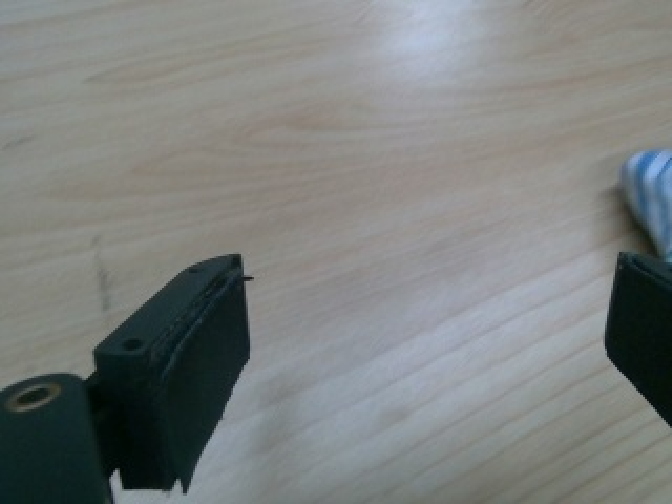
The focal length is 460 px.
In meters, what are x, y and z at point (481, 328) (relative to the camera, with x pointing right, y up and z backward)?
(0.051, -0.027, -0.155)

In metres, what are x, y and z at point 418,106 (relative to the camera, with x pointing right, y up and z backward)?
(0.038, 0.066, -0.203)

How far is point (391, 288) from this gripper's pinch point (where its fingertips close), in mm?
50

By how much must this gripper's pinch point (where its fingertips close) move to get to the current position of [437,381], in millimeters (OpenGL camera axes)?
(13, -35, -34)

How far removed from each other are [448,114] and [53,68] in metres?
0.17

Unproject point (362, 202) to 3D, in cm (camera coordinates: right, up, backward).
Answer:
(1.1, 1.9, -17.9)

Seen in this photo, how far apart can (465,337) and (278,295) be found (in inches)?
2.60

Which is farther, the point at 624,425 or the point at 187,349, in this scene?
the point at 624,425

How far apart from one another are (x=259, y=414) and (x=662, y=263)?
11.6cm

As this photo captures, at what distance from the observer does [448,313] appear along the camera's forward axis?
15.7cm

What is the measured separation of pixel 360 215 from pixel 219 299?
98 millimetres

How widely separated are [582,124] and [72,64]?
0.758 ft

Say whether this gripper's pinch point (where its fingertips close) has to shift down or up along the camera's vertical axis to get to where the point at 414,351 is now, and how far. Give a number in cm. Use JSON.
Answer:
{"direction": "down", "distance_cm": 2.6}

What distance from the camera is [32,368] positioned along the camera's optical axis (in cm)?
14.9

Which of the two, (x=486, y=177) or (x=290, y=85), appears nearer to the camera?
(x=486, y=177)

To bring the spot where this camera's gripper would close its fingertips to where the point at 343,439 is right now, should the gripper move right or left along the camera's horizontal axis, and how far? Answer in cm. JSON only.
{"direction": "left", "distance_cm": 1.8}

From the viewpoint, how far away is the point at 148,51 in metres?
0.22

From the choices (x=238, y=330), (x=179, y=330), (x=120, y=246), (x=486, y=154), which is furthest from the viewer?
(x=486, y=154)

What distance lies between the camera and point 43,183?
0.18 m

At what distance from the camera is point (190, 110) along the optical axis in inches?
7.86

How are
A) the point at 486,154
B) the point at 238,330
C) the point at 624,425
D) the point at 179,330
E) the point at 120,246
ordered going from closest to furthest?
the point at 179,330 → the point at 238,330 → the point at 624,425 → the point at 120,246 → the point at 486,154

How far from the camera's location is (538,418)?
14.1 centimetres

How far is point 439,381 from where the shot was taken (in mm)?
146

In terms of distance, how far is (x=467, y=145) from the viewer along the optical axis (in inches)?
7.59

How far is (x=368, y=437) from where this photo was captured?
0.14 m

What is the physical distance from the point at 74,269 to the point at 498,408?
15.1 cm
